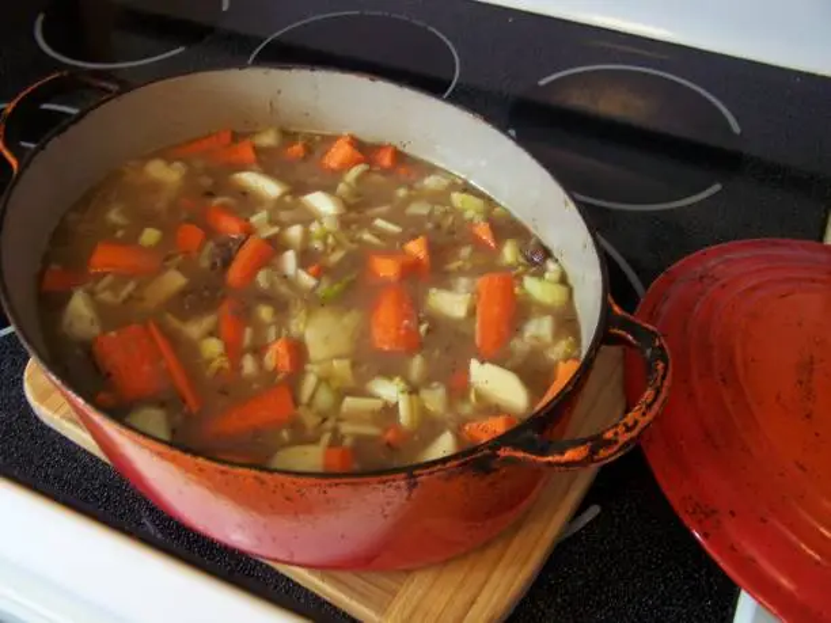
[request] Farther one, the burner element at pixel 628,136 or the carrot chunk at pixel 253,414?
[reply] the burner element
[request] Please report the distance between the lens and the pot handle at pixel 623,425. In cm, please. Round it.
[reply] roughly 73cm
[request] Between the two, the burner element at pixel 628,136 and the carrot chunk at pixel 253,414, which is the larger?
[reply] the burner element
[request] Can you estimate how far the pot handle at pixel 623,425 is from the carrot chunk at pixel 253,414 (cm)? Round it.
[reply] roughly 21cm
